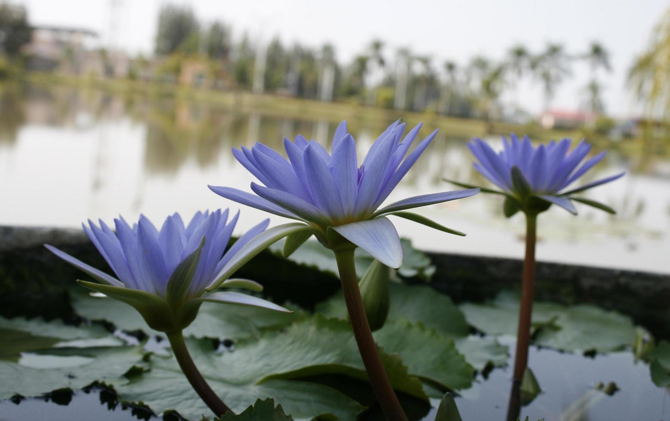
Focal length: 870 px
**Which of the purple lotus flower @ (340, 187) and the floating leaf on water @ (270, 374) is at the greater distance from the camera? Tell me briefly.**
the floating leaf on water

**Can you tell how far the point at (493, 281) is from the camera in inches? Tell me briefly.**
Somewhere near 28.6 inches.

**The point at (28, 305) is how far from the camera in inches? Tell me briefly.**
23.7 inches, roughly.

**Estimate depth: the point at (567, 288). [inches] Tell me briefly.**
It's 28.6 inches away.

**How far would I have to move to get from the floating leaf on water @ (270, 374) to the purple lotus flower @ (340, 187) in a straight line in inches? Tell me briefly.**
I'd say 6.2 inches.

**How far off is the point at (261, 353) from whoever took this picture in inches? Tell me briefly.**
Maybe 21.2 inches.

